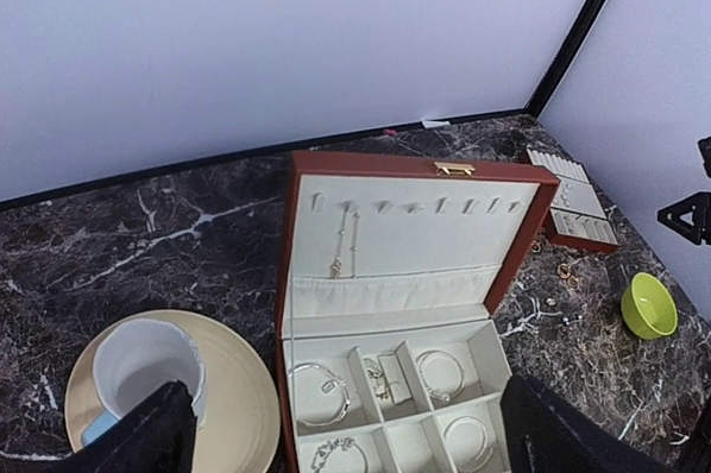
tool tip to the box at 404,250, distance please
26 centimeters
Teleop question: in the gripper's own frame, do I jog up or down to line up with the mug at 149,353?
down
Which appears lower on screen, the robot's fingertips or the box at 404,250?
the robot's fingertips
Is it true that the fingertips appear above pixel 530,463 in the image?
yes
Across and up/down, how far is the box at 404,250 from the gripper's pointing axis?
right by 5 centimeters; down by 10 centimeters
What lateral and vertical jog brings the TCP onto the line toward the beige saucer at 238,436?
left by 10 centimeters; down by 24 centimeters
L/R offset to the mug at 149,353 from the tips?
left by 16 centimeters
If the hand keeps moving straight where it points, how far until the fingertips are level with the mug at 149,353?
15 centimeters
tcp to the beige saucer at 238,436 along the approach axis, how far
13 centimeters
